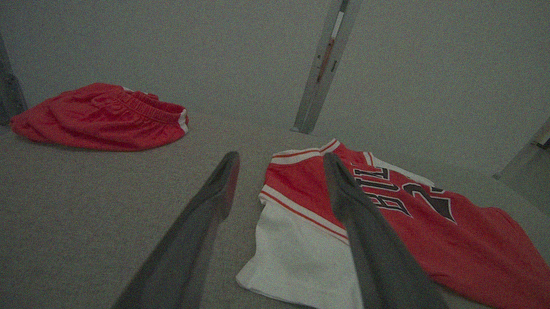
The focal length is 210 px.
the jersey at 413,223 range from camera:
0.257 m
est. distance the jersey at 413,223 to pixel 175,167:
0.311 m
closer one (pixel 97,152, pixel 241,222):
pixel 241,222
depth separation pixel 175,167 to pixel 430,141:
0.555 m
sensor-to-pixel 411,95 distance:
0.724 m
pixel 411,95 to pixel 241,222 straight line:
0.763 m
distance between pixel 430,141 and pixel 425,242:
0.751 m
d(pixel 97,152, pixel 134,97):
0.087 m
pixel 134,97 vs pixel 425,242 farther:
pixel 134,97
